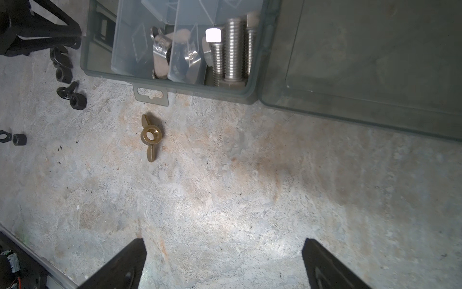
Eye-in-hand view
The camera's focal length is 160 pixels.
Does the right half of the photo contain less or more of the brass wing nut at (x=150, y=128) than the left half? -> less
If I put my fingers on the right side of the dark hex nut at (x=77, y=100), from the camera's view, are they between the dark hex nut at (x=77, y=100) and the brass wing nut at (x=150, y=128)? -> yes
